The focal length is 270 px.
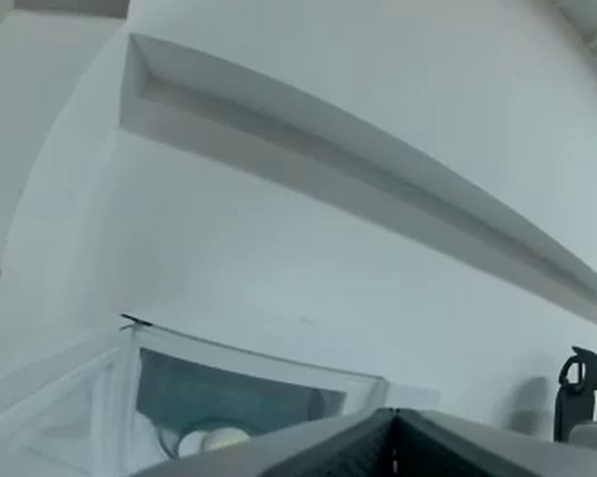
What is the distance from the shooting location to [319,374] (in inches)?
13.38

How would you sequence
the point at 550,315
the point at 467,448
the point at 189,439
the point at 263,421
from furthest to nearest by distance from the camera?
the point at 550,315 → the point at 263,421 → the point at 189,439 → the point at 467,448

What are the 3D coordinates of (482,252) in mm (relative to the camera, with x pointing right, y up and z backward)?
(565, -31, -720)

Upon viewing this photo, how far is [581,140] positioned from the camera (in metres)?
0.71

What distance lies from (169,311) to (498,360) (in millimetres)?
963

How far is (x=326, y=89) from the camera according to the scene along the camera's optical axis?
21.41 inches

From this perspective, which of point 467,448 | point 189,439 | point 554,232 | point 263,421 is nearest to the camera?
point 467,448

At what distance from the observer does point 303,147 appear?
0.69m

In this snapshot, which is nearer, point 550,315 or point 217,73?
point 217,73

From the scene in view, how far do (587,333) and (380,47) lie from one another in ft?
4.91

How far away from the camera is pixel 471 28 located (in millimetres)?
665

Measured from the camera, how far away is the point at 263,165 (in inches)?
26.29

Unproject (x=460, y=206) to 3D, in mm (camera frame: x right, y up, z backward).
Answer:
(466, 107, -709)

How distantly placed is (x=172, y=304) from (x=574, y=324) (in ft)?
4.92

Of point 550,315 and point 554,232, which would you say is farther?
point 550,315

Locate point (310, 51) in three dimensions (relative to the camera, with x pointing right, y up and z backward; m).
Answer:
(0.001, 0.400, -0.552)

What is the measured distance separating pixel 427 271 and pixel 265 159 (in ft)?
1.68

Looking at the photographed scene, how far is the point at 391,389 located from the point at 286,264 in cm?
38.2

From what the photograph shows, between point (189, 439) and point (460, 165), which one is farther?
point (460, 165)

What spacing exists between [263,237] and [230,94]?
339mm

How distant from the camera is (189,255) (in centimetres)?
62.0

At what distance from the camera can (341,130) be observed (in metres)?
0.62

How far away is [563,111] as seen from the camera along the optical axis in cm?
71.2
